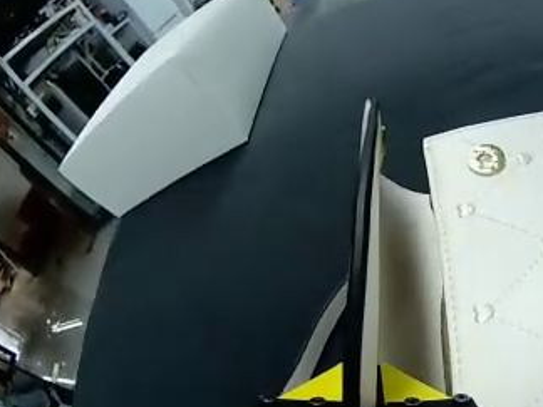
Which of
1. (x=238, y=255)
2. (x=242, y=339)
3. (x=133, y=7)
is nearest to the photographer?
(x=242, y=339)

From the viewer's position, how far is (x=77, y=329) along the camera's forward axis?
261.5 centimetres

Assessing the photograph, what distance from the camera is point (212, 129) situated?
0.442 meters

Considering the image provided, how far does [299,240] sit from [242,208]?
0.097 meters

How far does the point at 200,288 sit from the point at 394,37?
384 mm

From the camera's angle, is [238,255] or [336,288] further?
[238,255]

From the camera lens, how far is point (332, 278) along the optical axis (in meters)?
0.244

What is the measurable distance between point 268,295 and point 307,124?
20.1 cm

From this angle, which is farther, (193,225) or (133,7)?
(133,7)

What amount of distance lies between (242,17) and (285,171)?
336 mm

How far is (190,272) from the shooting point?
14.11 inches

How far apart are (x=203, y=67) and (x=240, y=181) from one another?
0.151 m

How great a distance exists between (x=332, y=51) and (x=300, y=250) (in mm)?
340

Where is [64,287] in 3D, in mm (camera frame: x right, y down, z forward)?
(-2329, 803, 3340)

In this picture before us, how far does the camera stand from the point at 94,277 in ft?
9.449

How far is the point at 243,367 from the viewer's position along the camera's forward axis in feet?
0.804

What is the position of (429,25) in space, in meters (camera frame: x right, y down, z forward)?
(0.188, -0.239, 0.388)

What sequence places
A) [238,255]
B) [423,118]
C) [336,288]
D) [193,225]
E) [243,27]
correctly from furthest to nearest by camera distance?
[243,27] → [193,225] → [238,255] → [423,118] → [336,288]

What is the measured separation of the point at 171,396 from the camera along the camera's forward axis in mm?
275

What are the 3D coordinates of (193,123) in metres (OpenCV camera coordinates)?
(-0.101, -0.101, 0.436)

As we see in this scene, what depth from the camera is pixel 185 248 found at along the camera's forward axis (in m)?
0.390

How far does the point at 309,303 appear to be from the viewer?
24.3 cm
